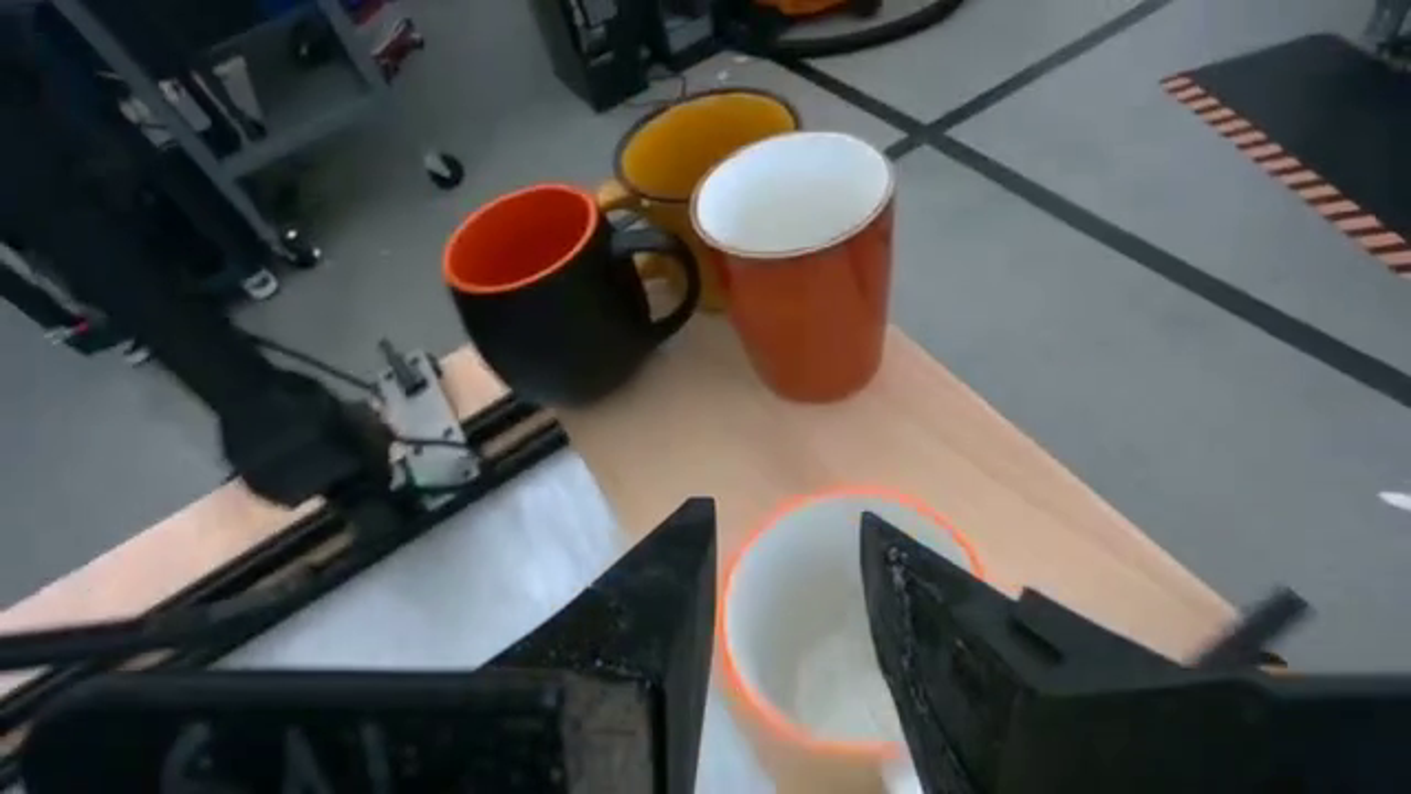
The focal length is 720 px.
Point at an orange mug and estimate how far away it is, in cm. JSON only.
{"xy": [790, 208], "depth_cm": 32.2}
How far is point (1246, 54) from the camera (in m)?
2.06
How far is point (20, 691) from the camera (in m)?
0.55
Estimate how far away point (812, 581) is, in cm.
23.8
